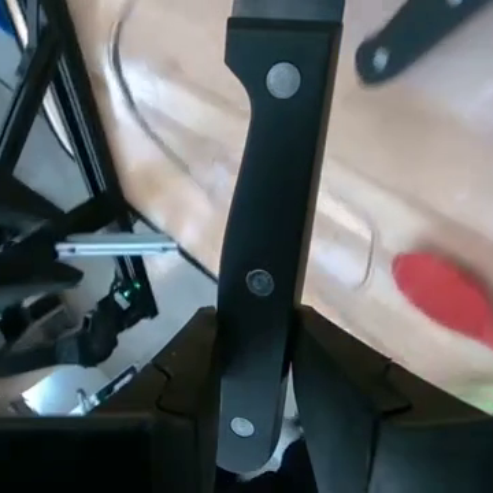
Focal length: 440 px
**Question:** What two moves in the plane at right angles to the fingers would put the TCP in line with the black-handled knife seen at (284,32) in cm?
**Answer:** 0.3 cm right and 6.4 cm up

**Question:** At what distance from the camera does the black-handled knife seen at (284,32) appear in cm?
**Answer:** About 8.0 cm

